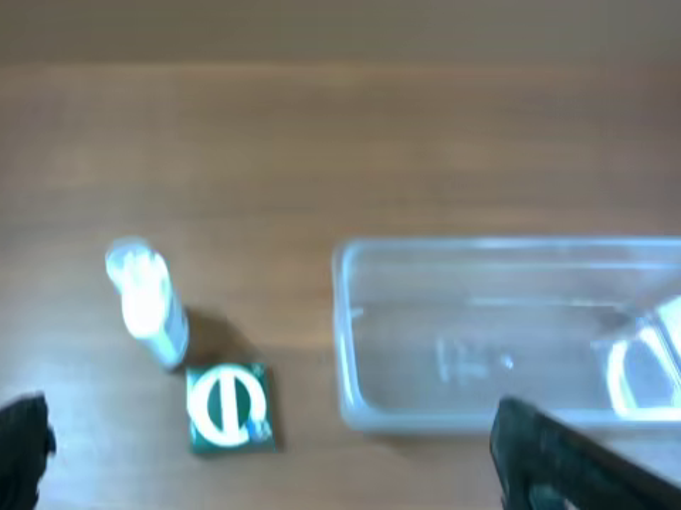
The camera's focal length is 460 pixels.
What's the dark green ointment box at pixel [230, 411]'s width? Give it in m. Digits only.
0.063
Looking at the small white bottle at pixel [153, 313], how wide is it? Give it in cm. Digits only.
3.8
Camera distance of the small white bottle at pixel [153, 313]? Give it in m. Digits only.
0.313
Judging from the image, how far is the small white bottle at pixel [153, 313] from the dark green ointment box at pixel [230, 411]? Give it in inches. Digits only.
3.9
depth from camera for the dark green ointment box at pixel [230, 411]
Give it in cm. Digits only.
35.0
